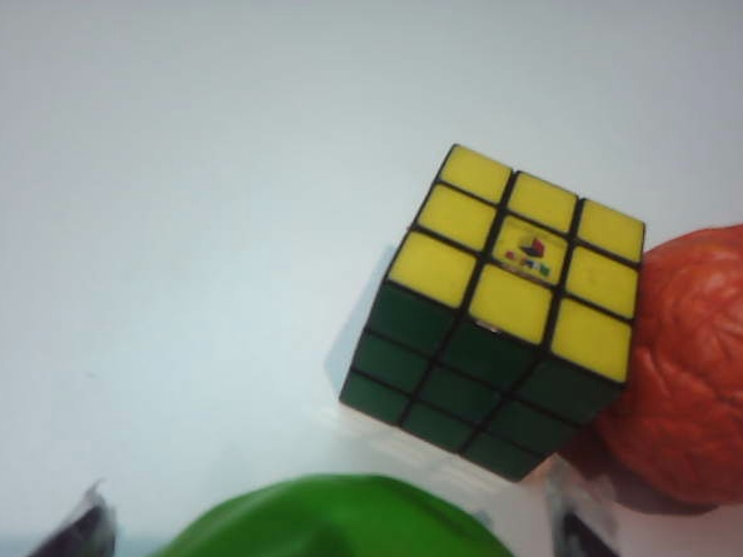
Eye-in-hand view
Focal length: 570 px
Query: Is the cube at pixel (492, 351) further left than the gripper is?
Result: No.
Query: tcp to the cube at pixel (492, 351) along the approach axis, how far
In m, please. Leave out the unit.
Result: 0.039
